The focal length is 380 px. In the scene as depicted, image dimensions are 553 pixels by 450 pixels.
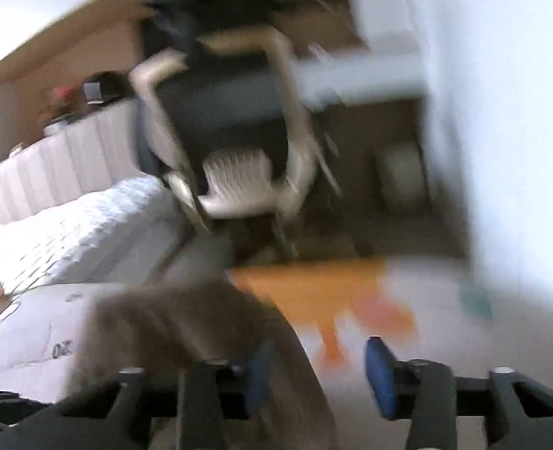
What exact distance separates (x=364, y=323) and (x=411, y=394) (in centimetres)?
21.5

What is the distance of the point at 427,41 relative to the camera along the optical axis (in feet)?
3.907

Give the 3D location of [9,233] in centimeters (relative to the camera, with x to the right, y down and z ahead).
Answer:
(-126.9, 0.3, 148.7)

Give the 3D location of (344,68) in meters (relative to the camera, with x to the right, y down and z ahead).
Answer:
(0.234, -0.582, 1.318)

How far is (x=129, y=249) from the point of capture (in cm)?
88.4

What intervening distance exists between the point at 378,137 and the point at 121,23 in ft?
4.870

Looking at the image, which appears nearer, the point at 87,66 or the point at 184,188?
the point at 184,188

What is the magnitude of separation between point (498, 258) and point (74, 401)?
3.642 ft

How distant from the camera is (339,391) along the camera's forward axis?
23.2 centimetres

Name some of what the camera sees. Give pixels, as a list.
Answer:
- corduroy [186,324]

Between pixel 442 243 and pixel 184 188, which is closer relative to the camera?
pixel 184 188

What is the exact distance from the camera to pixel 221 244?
54.31 inches

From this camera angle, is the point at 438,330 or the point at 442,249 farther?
the point at 442,249

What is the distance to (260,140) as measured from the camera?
1056 millimetres

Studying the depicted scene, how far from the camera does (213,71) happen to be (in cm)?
97.6

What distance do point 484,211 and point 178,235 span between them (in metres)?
0.911

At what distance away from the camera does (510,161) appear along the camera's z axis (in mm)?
745

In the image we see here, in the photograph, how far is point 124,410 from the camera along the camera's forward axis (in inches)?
2.68
